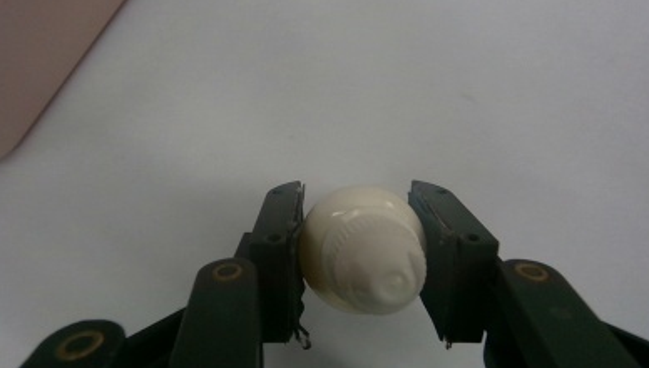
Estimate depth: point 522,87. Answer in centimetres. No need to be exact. Depth: 15 cm.
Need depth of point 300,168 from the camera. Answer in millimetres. Around 151 mm.
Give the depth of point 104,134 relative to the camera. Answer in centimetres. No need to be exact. Point 104,134 sits about 15 cm away.
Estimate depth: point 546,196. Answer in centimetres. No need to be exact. The depth is 15 cm.
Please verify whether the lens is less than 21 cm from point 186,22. yes
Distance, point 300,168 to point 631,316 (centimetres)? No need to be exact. Roughly 15 cm in a straight line.
